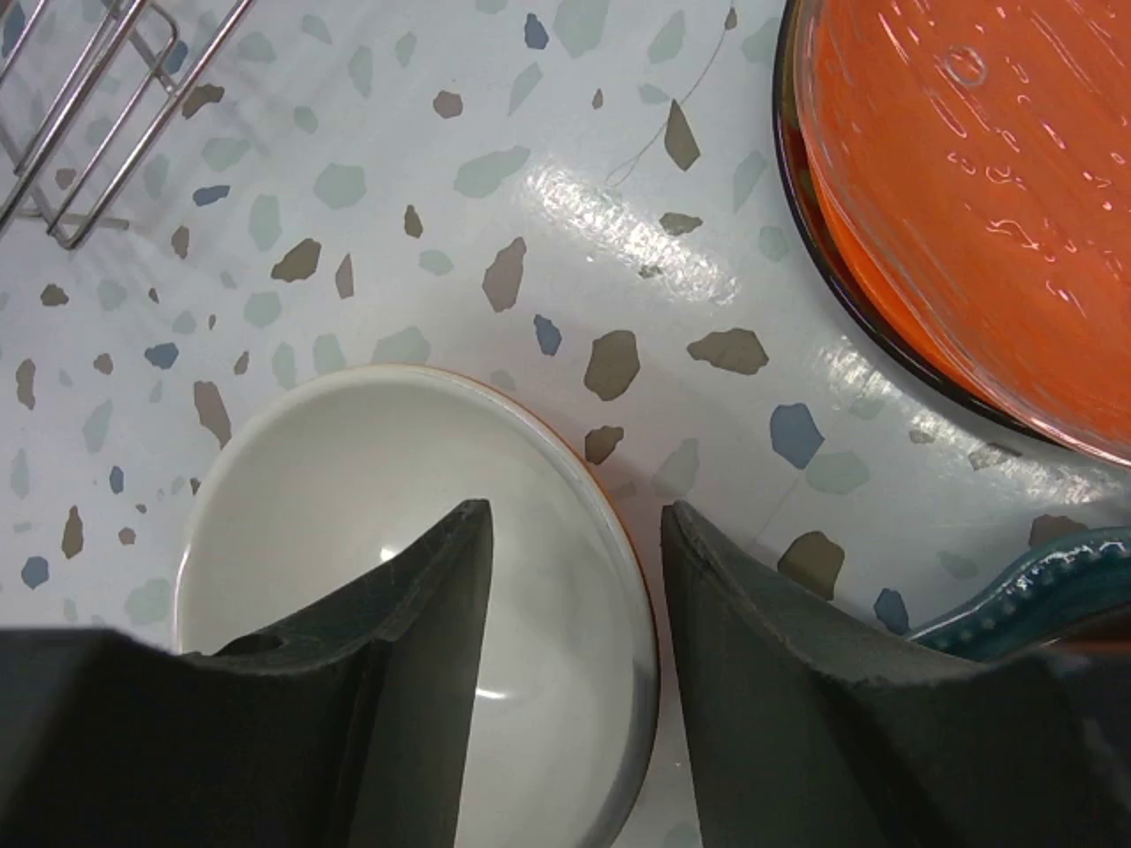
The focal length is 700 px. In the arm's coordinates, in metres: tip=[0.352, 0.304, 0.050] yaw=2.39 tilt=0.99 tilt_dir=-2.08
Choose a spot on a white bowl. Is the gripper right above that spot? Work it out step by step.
White bowl: pixel (363, 454)
Where the gripper would land: (620, 512)
Offset right in the picture ≈ -0.054 m
Offset up in the picture ≈ 0.014 m
Picture right, in the arm's axes = (cos(yaw), sin(yaw)) = (cos(2.39), sin(2.39)) = (-0.731, 0.683)
Picture up, in the arm's axes = (-sin(yaw), cos(yaw)) = (-0.683, -0.731)
Move = offset right × picture right + offset up × picture up = -0.054 × (-0.731, 0.683) + 0.014 × (-0.683, -0.731) = (0.030, -0.047) m
Goal = tip + move = (0.352, 0.304) + (0.030, -0.047) = (0.382, 0.257) m
Length of the move = √(0.030² + (-0.047)²) = 0.056 m
Lined up (within 0.02 m)? 0.056 ≥ 0.02, so no
